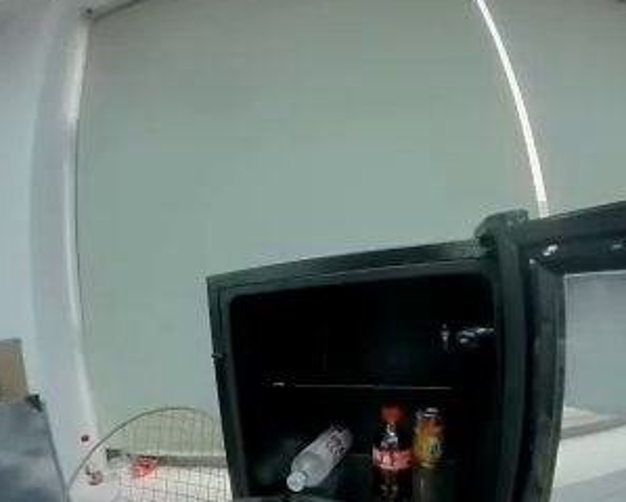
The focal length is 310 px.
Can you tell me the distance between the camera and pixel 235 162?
1126mm

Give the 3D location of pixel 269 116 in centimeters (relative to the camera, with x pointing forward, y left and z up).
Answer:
(114.8, 15.1, 49.0)

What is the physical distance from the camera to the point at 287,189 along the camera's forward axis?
109.7 cm

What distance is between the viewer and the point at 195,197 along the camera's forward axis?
1114 millimetres

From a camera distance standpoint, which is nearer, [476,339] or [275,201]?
[476,339]

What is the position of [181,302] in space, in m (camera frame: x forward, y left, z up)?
(1.056, 0.467, -0.167)

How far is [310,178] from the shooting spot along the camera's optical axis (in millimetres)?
1099

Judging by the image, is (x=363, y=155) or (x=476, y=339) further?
(x=363, y=155)

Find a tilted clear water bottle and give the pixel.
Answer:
(319,459)

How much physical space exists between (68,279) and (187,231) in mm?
549

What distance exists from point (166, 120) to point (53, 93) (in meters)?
0.554

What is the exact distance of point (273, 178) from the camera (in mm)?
1107

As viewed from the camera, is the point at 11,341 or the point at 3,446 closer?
the point at 3,446

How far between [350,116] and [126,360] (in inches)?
47.89

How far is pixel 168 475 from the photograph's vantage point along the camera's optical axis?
925mm

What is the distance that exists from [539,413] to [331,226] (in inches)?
34.95

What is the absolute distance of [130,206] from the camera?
1.130m

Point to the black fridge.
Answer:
(359, 383)

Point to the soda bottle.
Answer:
(394,452)

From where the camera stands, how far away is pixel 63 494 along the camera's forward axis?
2.307 ft
